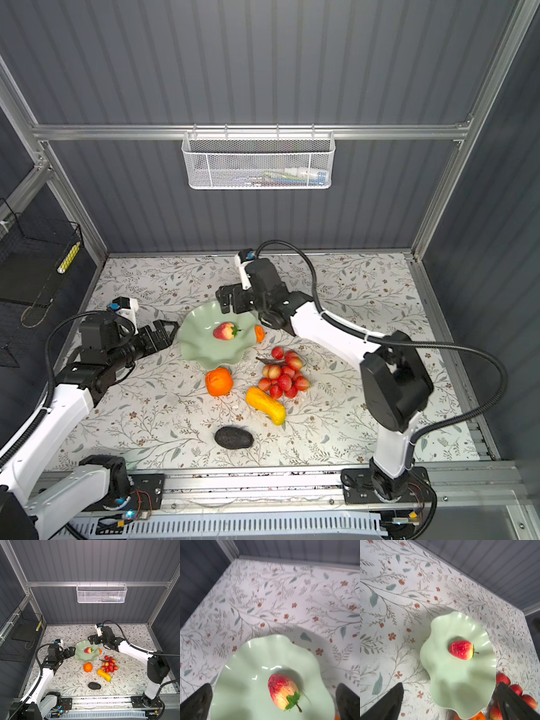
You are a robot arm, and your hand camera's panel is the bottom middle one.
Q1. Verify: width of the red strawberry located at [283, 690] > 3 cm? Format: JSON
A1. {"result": true}

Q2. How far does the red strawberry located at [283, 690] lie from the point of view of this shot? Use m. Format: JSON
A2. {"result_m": 0.225}

